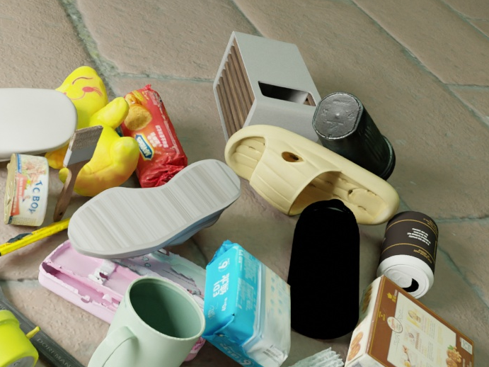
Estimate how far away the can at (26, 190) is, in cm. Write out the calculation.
Opposite edges: (29, 154), (23, 225)
Real size across the line of sight ≈ 8.6 cm
Size in the image = √((29 - 23)² + (225 - 154)²) = 71 px
Focal length ≈ 650 px
Depth = focal length · real size / size in the image = 650 · 8.6 / 71 = 78.7 cm
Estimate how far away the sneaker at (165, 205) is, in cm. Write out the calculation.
Opposite edges: (69, 239), (241, 187)
Real size across the line of sight ≈ 21.8 cm
Size in the image = √((241 - 69)² + (239 - 187)²) = 180 px
Depth = focal length · real size / size in the image = 650 · 21.8 / 180 = 78.7 cm
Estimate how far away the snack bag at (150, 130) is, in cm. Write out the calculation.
Opposite edges: (129, 92), (167, 181)
Real size across the line of sight ≈ 13.8 cm
Size in the image = √((167 - 129)² + (181 - 92)²) = 97 px
Depth = focal length · real size / size in the image = 650 · 13.8 / 97 = 92.5 cm
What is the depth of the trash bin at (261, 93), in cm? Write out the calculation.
Opposite edges: (232, 32), (232, 135)
Real size across the line of sight ≈ 16.9 cm
Size in the image = 135 - 32 = 103 px
Depth = focal length · real size / size in the image = 650 · 16.9 / 103 = 106.7 cm
